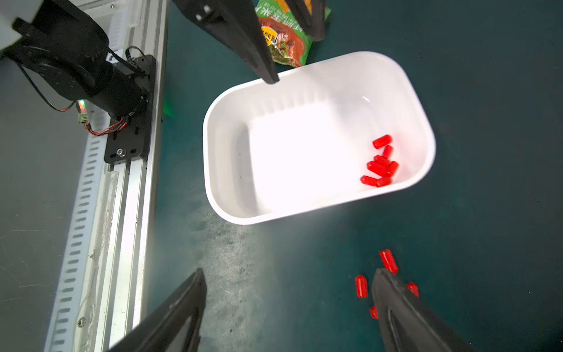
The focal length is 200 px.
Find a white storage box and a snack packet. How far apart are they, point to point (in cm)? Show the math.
White storage box: pixel (290, 133), depth: about 30.4 cm
Snack packet: pixel (288, 42), depth: about 30.5 cm
Offset across the image: about 13.2 cm
Depth offset = 30.5 - 30.4 = 0.1 cm
Straight-line distance = sqrt(offset across the image^2 + depth offset^2) = sqrt(13.2^2 + 0.1^2) = 13.2 cm
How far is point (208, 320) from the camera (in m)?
0.24
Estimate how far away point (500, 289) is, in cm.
21.3
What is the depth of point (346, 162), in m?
0.28
